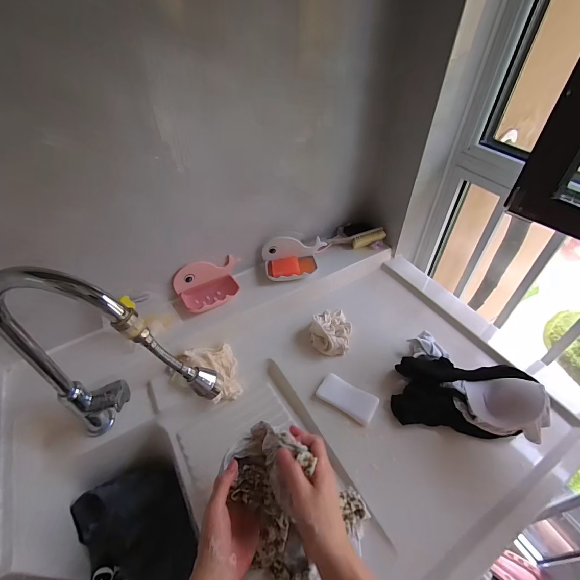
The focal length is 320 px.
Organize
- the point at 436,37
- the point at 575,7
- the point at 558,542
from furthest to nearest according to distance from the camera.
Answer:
the point at 558,542 → the point at 575,7 → the point at 436,37

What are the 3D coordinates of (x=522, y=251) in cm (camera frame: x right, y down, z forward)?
(72.1, -12.0, 100.1)

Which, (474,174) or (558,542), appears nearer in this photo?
(474,174)

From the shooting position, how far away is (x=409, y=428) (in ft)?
1.889

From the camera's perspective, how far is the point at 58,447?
62.6 centimetres

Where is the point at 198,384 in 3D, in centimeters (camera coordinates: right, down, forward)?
(-13.0, 13.5, 45.9)

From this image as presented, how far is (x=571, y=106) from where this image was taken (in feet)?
1.417

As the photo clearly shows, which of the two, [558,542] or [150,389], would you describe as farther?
[558,542]

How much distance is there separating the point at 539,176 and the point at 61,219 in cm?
82.1

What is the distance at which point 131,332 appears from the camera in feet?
1.247

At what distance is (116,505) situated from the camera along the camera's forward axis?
0.609 meters

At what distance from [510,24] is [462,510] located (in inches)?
31.85

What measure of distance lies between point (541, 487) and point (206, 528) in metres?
0.530

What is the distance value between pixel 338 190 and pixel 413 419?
1.804ft

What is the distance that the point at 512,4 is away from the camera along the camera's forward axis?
0.543 meters

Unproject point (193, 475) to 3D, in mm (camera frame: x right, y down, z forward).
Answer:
(-168, 322, 560)

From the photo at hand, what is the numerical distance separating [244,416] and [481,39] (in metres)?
0.832

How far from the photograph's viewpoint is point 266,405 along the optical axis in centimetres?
63.0

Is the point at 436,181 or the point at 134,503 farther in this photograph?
the point at 436,181

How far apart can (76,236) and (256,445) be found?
1.737 feet

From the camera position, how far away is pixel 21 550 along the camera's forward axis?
0.458 m

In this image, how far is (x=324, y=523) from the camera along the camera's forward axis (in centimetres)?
35.8

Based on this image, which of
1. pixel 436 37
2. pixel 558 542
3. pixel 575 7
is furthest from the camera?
pixel 558 542
